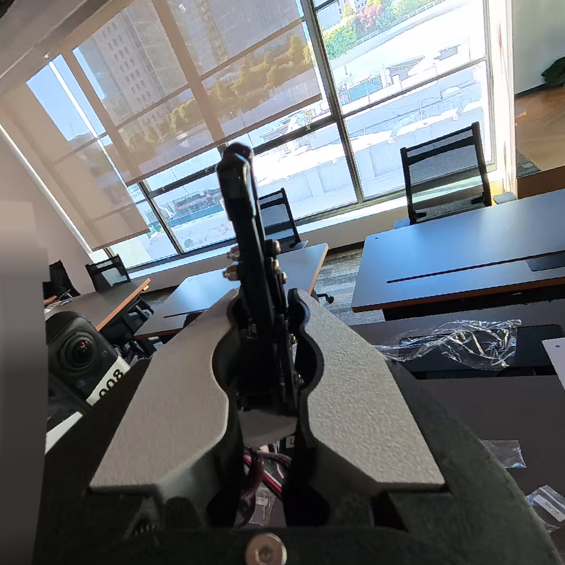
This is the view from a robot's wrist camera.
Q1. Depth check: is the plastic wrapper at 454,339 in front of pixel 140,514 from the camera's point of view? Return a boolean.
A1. False

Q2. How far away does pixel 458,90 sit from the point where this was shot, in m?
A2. Estimated at 3.034m.

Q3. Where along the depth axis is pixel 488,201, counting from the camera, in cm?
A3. The depth is 218.6cm.

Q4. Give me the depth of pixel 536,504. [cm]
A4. I'd say 36.9cm.

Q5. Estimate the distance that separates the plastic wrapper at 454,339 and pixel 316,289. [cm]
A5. Best guess: 260.3cm.

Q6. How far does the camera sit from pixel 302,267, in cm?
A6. It's 210.8cm away.

